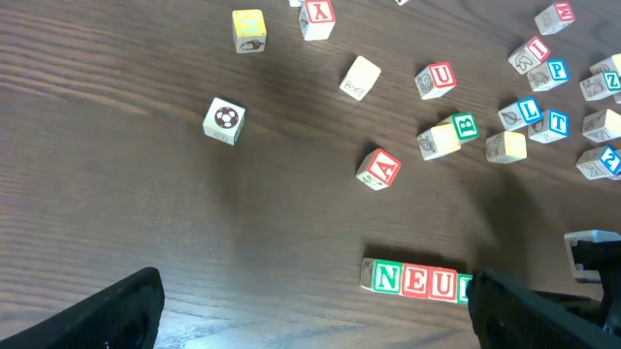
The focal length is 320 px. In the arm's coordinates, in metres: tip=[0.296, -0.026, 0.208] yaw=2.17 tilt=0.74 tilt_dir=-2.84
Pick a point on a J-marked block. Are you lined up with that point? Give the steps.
J-marked block: pixel (380, 166)
Going straight down, the gripper lands at: (253, 263)
Gap right in the picture ≈ 0.118 m
Gap up in the picture ≈ 0.095 m
Picture right, in the arm's axes = (cos(yaw), sin(yaw)) = (cos(2.17), sin(2.17)) = (-0.564, 0.826)
Picture up, in the arm's axes = (-sin(yaw), cos(yaw)) = (-0.826, -0.564)
Move = gap right × picture right + gap up × picture up = 0.118 × (-0.564, 0.826) + 0.095 × (-0.826, -0.564) = (-0.145, 0.044) m
Target = tip + move = (0.296, -0.026) + (-0.145, 0.044) = (0.151, 0.018) m
Length of the move = √((-0.145)² + 0.044²) = 0.152 m
Lined up (within 0.02 m)? 0.152 ≥ 0.02, so no
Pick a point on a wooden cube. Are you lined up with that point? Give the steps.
Wooden cube: pixel (223, 122)
Going straight down, the gripper lands at: (253, 263)
Gap right in the picture ≈ -0.036 m
Gap up in the picture ≈ 0.125 m
Picture right, in the arm's axes = (cos(yaw), sin(yaw)) = (cos(2.17), sin(2.17)) = (-0.564, 0.826)
Picture up, in the arm's axes = (-sin(yaw), cos(yaw)) = (-0.826, -0.564)
Move = gap right × picture right + gap up × picture up = -0.036 × (-0.564, 0.826) + 0.125 × (-0.826, -0.564) = (-0.083, -0.100) m
Target = tip + move = (0.296, -0.026) + (-0.083, -0.100) = (0.213, -0.126) m
Length of the move = √((-0.083)² + (-0.100)²) = 0.130 m
Lined up (within 0.02 m)? 0.130 ≥ 0.02, so no
